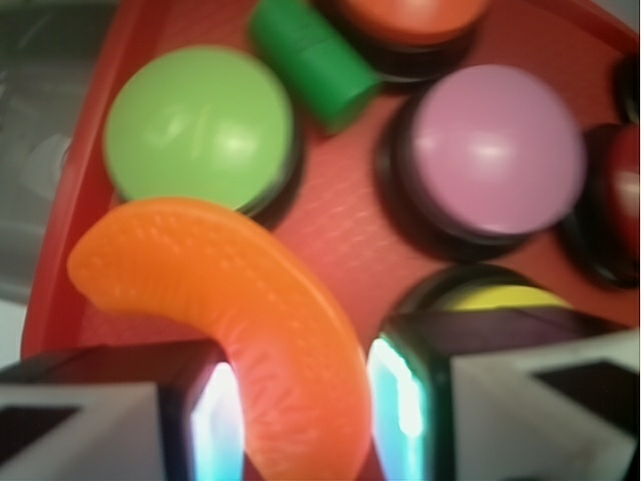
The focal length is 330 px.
> How far back from the lens is the surface at (338, 59)? A rough figure will do.
~15 cm.
> The surface at (391, 77) is how far from the camera? A rough figure will do.
~17 cm.
> Next: the surface at (217, 180) or the surface at (299, 232), which is closer to the camera?
The surface at (217, 180).
> Tell me how far into the scene the surface at (546, 205) sits, measured from the camera. A rough figure will do.
~14 cm.
> Give the depth of the surface at (530, 61) relative to the camera. A rough figure will do.
~19 cm.
> Tell me if the surface at (354, 126) is beyond 11 cm from the camera. Reply YES or NO.
YES.
